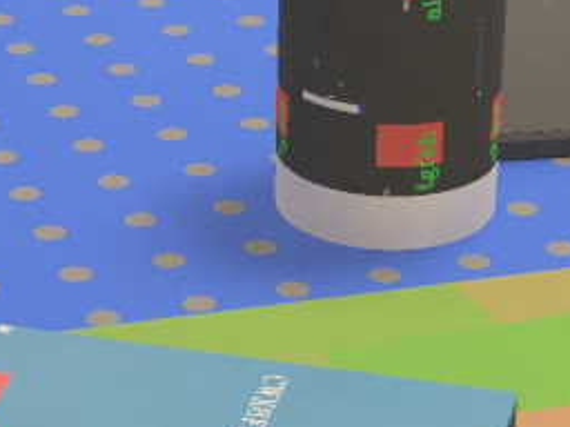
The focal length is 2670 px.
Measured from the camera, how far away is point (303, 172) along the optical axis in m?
0.683

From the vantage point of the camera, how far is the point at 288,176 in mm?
690

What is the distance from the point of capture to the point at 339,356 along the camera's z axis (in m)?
0.630

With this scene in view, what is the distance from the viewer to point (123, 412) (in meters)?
0.576

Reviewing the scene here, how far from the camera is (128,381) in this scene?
58.8cm

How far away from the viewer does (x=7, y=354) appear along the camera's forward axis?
0.598 meters

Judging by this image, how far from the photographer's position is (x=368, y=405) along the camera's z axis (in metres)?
0.581
